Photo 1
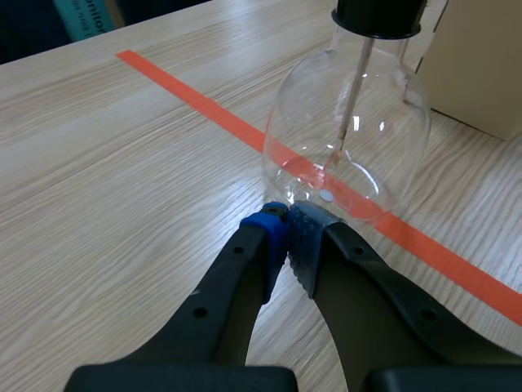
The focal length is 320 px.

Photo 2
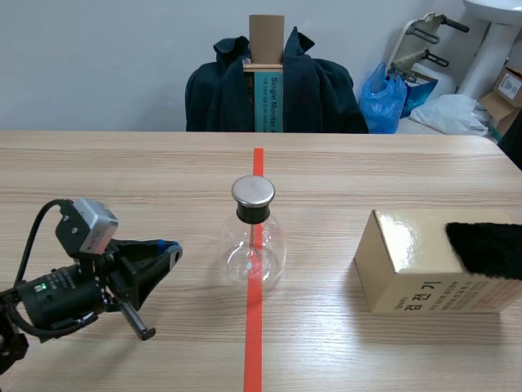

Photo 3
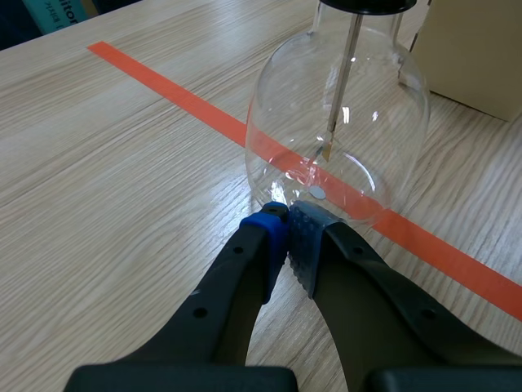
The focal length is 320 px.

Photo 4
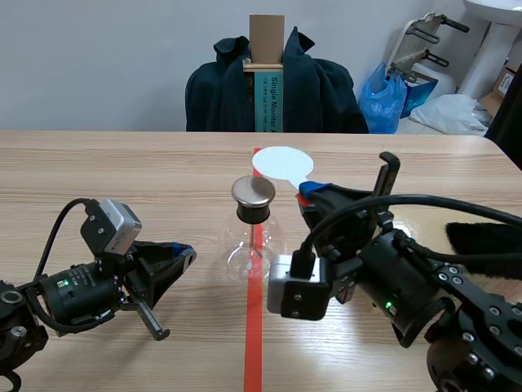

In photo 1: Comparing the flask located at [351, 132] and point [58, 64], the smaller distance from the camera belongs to the flask located at [351, 132].
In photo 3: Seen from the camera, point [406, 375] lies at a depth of 0.043 m.
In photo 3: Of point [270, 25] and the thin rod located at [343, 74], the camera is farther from point [270, 25].
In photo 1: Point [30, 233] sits 0.203 m from the camera.
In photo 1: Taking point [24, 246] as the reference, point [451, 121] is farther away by 0.093 m.
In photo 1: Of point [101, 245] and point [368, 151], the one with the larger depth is point [101, 245].
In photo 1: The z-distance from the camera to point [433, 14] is 0.452 m.
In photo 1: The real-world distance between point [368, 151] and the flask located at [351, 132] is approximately 0.015 m.
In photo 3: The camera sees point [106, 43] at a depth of 0.338 m.
